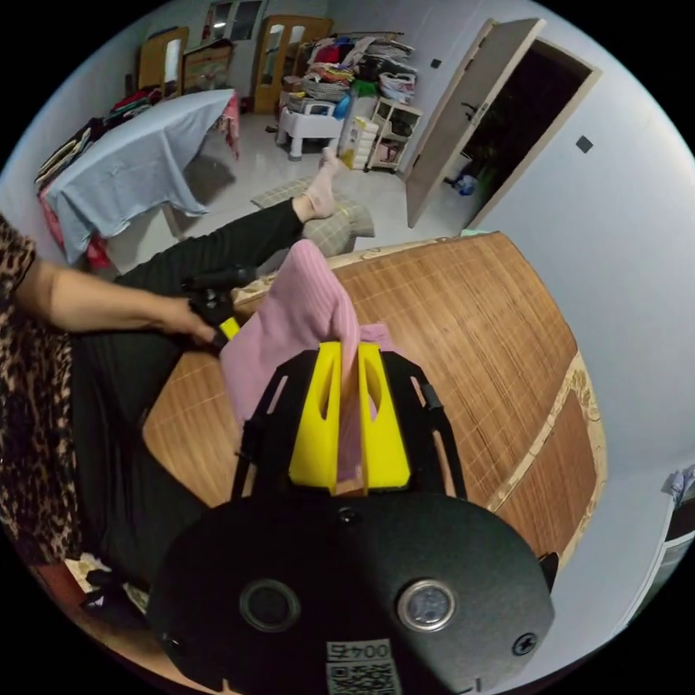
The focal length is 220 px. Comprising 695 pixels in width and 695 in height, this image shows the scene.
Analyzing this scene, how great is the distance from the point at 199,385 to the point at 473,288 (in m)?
0.924

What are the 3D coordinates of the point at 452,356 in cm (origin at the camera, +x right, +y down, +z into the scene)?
(31.0, 2.4, 60.2)

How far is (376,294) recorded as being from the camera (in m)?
0.613

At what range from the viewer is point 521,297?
817 millimetres

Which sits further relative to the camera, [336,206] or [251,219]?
[336,206]

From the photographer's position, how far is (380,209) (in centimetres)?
179.0

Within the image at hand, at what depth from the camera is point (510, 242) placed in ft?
3.263

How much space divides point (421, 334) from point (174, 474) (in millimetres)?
718

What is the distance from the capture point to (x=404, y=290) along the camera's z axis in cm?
64.4

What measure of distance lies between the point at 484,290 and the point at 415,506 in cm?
92.5

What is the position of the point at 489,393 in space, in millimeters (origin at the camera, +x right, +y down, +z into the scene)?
(441, 139, 587)

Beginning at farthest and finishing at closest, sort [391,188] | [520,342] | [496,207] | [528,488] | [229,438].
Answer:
1. [391,188]
2. [496,207]
3. [520,342]
4. [528,488]
5. [229,438]

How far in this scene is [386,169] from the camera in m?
2.084

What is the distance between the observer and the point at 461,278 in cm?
74.0

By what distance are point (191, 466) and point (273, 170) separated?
2.450 metres

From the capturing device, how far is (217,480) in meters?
0.366

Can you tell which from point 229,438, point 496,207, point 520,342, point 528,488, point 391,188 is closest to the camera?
point 229,438

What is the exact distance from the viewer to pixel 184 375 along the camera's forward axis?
0.421m

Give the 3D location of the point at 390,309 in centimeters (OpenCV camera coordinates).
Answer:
(12.1, -10.9, 60.8)

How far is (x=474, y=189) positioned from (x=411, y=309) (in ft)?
11.366

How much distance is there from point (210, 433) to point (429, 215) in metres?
2.465

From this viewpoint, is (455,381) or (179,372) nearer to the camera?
(179,372)

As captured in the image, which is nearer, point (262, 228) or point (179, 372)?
point (179, 372)
